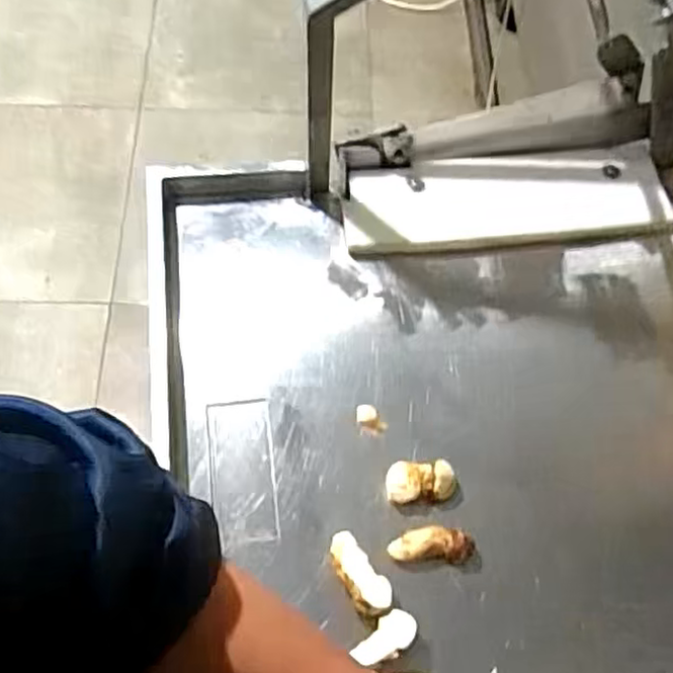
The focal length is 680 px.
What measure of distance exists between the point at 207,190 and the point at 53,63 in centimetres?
144.2

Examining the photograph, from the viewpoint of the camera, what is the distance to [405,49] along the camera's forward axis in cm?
204.4

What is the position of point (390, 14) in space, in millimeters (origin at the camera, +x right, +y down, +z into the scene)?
(155, -906, 2072)

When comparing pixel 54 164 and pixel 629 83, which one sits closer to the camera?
pixel 629 83

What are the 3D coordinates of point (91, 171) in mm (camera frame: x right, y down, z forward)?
(-586, -387, 1703)

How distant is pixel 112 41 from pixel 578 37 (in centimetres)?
124.6

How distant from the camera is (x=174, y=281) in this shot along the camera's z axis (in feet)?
2.136

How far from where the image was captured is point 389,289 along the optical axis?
2.068 ft

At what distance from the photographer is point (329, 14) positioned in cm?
52.8

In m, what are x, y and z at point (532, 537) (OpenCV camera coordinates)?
(0.165, 0.169, 0.548)

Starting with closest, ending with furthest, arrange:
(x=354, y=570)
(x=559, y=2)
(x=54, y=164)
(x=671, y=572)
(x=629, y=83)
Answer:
(x=354, y=570) → (x=671, y=572) → (x=629, y=83) → (x=54, y=164) → (x=559, y=2)

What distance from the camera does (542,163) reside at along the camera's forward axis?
2.319 ft

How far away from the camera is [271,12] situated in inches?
80.33

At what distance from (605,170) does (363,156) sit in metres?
0.245

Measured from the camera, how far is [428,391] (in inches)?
22.82

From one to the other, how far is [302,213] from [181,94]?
1376 millimetres

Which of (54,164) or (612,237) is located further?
(54,164)

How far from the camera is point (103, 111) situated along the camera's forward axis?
176.9 cm

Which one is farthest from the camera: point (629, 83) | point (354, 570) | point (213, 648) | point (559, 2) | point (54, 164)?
point (559, 2)

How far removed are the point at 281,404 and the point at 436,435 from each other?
0.133 metres

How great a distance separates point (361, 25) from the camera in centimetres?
205.4

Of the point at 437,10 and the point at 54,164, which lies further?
the point at 437,10

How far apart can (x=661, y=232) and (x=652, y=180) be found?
57 mm
